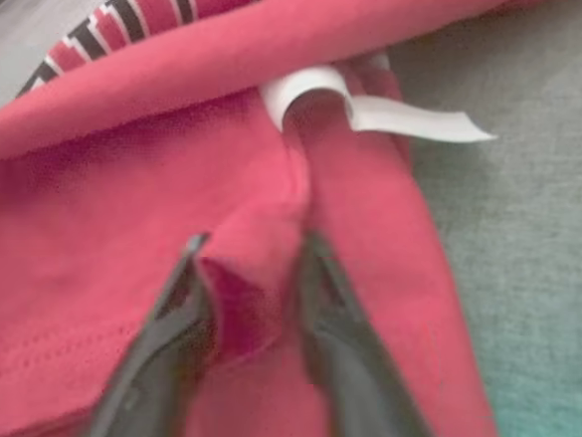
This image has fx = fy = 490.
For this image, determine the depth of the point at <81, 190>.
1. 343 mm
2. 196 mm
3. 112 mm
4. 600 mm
3.
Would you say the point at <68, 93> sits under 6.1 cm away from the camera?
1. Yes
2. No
2.
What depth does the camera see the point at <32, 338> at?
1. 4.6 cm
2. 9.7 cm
2.
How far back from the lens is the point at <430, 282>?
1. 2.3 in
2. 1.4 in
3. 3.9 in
3.
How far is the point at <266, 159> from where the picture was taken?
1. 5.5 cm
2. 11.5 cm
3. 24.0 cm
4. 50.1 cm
2.
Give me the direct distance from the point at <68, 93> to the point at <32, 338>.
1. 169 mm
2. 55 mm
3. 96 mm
2.
